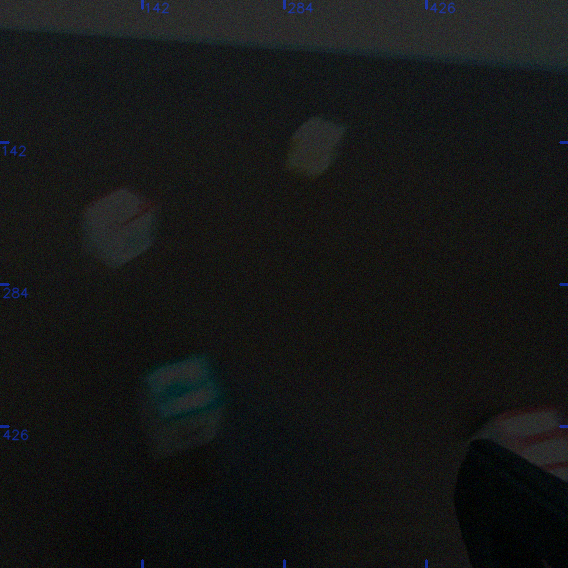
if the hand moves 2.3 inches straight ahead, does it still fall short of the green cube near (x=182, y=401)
yep
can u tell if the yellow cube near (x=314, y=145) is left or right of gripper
right
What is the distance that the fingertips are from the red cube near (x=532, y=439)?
7.9 inches
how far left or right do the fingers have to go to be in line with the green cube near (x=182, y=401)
left 0.6 inches
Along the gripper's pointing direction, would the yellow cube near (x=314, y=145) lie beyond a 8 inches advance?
yep
